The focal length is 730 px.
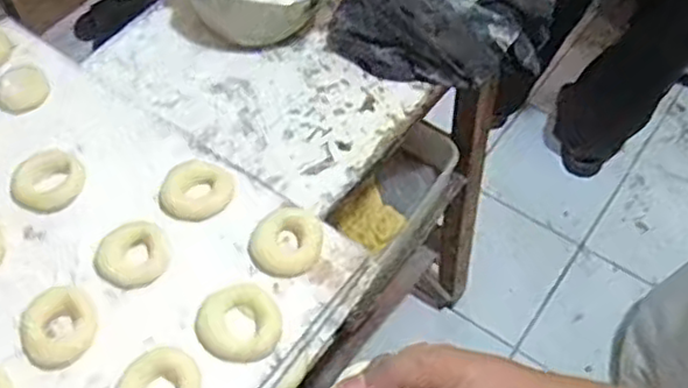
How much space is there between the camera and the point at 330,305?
0.693 m

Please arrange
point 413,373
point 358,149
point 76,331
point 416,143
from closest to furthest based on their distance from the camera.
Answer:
point 413,373, point 76,331, point 358,149, point 416,143

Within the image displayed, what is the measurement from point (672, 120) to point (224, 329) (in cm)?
164.5

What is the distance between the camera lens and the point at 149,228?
0.723 meters

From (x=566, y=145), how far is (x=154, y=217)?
1350 millimetres

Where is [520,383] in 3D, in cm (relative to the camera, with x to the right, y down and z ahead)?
(9.1, 9.8, 37.8)

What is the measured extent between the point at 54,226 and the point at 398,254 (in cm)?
45.9

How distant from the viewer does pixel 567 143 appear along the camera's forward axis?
6.085ft

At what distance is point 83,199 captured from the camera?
2.499 ft

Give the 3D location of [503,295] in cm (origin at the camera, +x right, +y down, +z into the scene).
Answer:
(35.4, 22.6, 163.6)

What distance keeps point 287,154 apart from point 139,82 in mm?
221

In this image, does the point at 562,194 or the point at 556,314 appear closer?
the point at 556,314

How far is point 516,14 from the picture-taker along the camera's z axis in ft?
3.110

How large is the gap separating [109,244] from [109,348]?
0.343ft

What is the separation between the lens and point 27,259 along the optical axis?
0.722m

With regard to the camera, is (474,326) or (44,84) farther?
(474,326)

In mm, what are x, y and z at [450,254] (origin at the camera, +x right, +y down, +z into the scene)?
(210, 119, 1441)

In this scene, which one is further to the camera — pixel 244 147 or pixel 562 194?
pixel 562 194

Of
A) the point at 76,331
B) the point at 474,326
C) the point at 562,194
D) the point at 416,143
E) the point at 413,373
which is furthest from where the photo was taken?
the point at 562,194

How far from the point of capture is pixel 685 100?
198.6 cm

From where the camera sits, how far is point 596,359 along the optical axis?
157.7 cm

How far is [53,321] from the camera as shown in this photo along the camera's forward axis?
0.675 m

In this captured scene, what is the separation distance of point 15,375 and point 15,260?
0.121m
